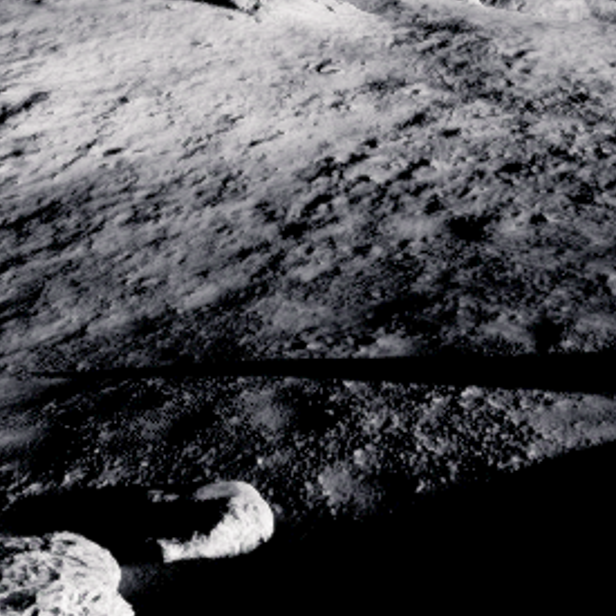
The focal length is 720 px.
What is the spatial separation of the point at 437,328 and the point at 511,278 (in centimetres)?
223

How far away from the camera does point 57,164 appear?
19.3 m

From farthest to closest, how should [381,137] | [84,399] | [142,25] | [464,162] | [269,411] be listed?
[142,25] > [381,137] > [464,162] > [84,399] > [269,411]

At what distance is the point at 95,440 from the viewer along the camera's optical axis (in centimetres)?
577

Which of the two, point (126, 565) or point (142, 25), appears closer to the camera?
point (126, 565)

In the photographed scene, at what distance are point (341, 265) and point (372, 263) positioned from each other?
19.6 inches

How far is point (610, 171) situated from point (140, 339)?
1275cm

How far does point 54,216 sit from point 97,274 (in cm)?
410

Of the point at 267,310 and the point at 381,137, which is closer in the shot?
the point at 267,310

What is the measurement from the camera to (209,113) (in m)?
24.7

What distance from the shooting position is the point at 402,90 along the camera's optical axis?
2899 cm

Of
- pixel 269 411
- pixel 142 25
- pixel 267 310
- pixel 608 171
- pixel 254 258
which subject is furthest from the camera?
pixel 142 25

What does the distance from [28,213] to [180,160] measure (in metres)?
5.34

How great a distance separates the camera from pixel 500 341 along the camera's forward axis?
782 cm

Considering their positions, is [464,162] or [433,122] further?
[433,122]

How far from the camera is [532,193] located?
51.6ft

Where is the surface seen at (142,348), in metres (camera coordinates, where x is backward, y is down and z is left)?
(-8.55, 0.50, 2.00)

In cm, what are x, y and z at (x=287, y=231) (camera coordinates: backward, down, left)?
(-1386, -133, 42)

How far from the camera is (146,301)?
10654 millimetres

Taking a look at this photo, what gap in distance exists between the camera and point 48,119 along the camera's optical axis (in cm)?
2298

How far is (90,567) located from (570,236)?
1076cm

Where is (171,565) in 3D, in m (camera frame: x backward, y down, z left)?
(-3.78, 1.44, 0.77)

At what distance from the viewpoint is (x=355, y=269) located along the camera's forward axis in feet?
38.1
